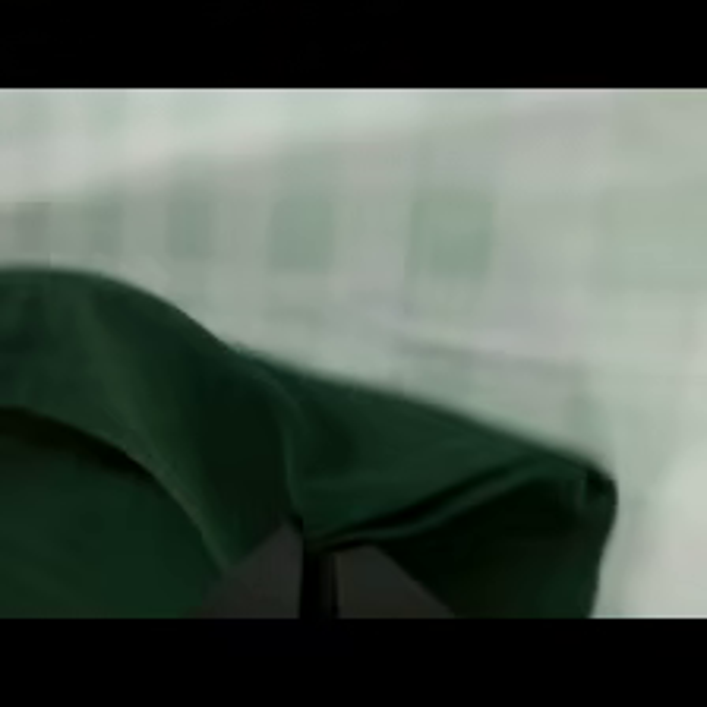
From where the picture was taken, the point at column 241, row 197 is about 0.37 m away.
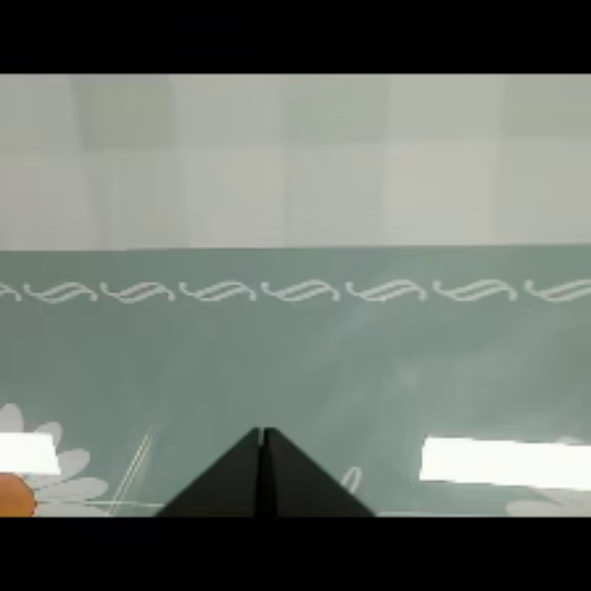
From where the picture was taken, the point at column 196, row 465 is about 0.32 m away.
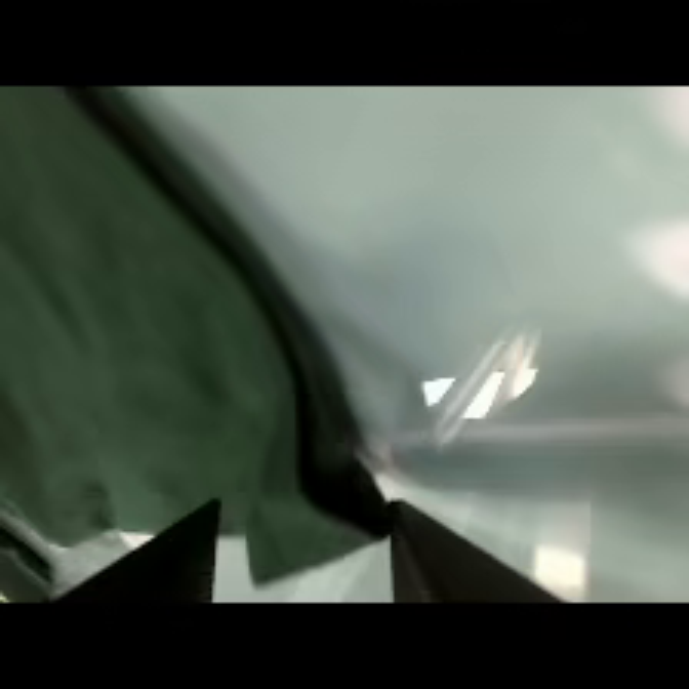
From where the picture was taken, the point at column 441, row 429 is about 0.16 m away.
